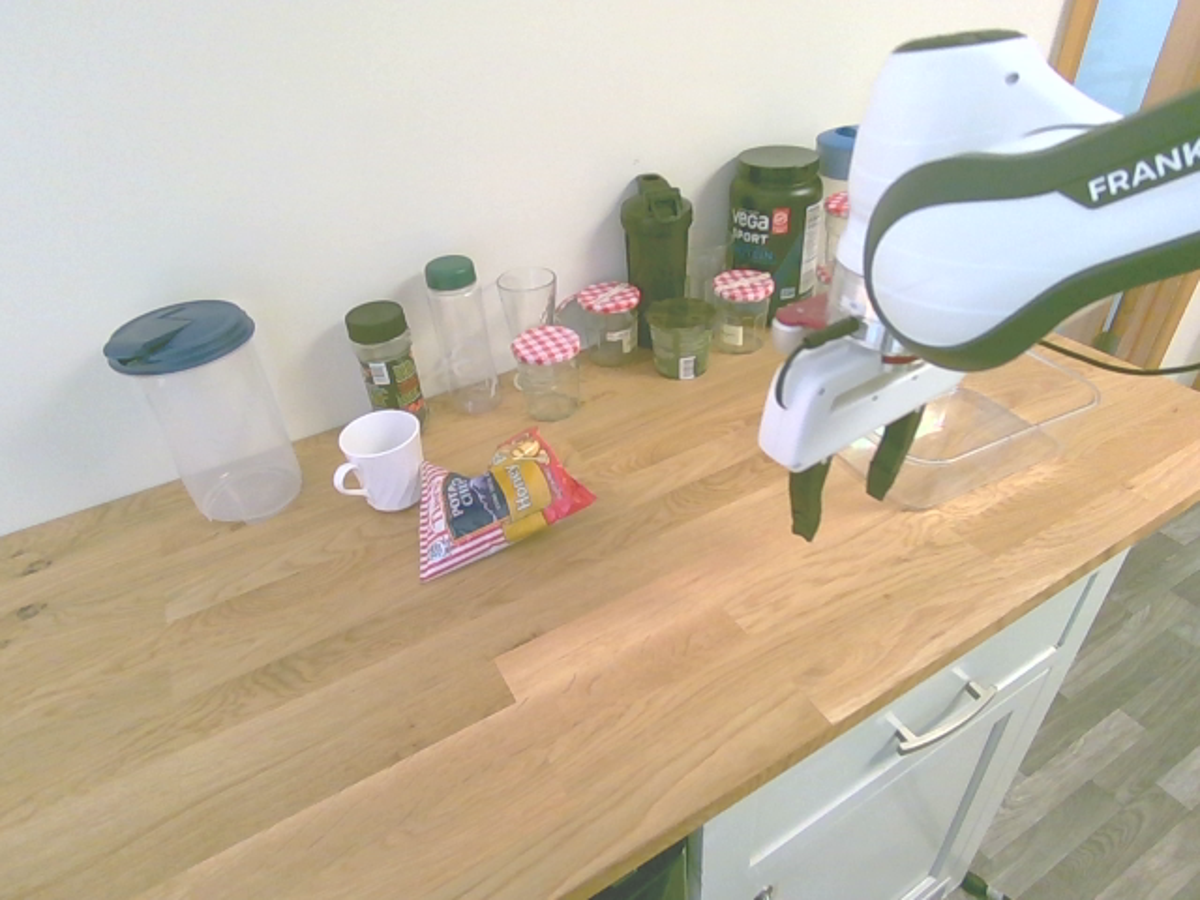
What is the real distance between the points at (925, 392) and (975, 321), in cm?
23.8
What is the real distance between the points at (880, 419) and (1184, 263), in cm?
26.3
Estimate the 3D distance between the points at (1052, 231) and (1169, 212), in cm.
3.7
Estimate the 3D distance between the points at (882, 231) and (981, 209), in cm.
4.8
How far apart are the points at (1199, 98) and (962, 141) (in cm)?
14.8
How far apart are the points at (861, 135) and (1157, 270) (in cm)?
20.1
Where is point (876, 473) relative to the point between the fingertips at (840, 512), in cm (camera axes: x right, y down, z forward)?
3.2, -3.2, 0.7
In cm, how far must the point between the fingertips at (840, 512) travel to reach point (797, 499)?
6.5
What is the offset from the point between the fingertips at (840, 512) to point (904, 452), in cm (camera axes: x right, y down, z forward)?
4.7, -5.0, -1.4
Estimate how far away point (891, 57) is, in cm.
40.9
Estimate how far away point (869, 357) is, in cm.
48.1
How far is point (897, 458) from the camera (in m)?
0.594
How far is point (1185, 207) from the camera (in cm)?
26.3
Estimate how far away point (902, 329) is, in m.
0.354
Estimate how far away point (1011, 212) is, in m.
0.301
